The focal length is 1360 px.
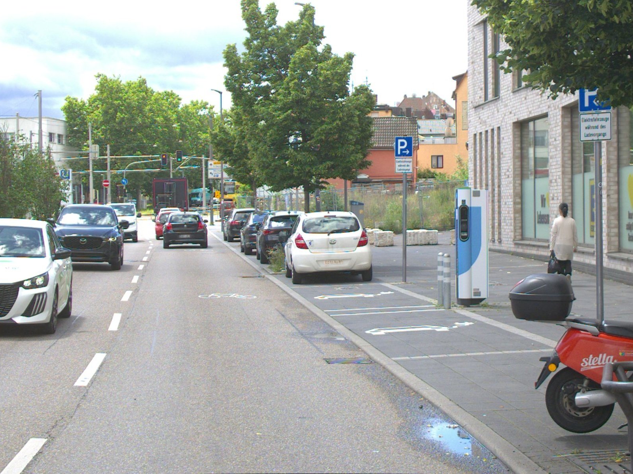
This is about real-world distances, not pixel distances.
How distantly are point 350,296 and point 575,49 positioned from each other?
16.4 metres

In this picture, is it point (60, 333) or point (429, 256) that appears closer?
point (60, 333)

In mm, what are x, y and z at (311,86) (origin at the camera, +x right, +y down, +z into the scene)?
(-125, -3579, 32453)

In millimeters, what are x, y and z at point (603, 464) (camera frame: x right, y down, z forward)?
(1743, 1375, 8266)

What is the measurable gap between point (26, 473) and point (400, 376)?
223 inches

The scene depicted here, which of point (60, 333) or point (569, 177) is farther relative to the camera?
point (569, 177)

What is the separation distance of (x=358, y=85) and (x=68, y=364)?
19.4 meters

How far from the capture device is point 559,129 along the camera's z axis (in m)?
33.0

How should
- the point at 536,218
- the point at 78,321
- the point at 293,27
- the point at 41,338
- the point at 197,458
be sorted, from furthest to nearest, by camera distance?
1. the point at 536,218
2. the point at 293,27
3. the point at 78,321
4. the point at 41,338
5. the point at 197,458

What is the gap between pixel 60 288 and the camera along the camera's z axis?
56.2 feet

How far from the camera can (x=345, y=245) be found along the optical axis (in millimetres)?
28141

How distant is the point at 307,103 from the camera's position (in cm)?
3380

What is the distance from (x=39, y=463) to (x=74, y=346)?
292 inches

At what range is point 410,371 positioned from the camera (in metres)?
13.5

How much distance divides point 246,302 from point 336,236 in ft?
17.1

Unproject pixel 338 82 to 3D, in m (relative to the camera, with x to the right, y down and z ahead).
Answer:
(0.51, -3.63, 32.13)

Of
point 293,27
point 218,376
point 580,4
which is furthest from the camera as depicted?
point 293,27

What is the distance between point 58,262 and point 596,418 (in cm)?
1000

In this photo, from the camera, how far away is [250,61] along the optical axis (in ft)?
109

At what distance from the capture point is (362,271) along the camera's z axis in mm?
28571

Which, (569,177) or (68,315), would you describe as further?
(569,177)

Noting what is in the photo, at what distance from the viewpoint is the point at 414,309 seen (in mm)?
20628

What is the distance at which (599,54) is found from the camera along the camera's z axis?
741 centimetres
